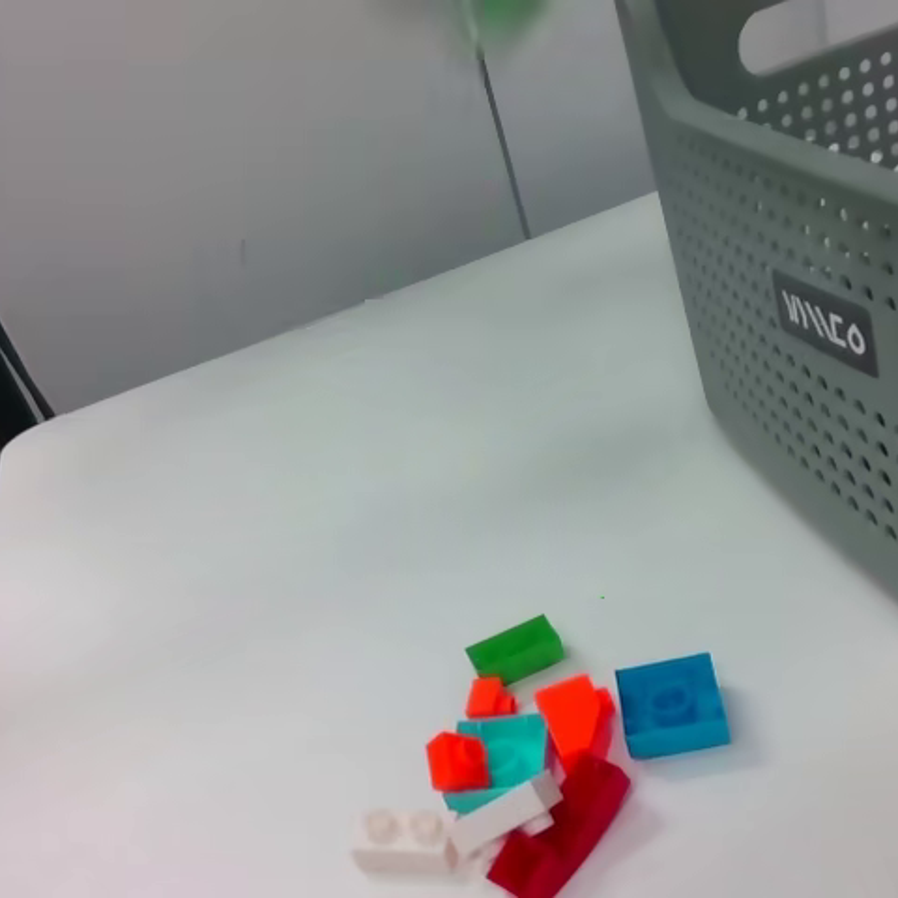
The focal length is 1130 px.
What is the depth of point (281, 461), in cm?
58.0
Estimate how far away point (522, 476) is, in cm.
50.3
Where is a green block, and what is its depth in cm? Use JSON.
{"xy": [528, 646], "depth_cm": 39.5}
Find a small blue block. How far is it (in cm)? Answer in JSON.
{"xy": [674, 711], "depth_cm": 34.7}
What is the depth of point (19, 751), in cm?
43.6
